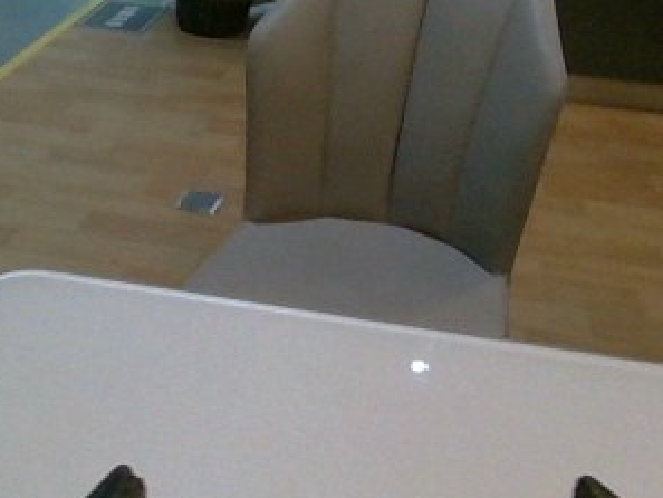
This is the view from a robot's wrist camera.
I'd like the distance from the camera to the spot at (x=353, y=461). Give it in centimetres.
I'd estimate 59.9 cm.
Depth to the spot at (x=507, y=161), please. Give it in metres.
Close to 1.351 m.
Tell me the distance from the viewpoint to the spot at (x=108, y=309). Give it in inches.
The depth is 28.5 in.
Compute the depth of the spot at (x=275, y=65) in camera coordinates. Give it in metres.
Around 1.375 m.
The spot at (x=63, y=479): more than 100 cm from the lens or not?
No
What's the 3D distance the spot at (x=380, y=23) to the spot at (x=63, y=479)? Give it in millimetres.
Somewhere around 1020 mm.
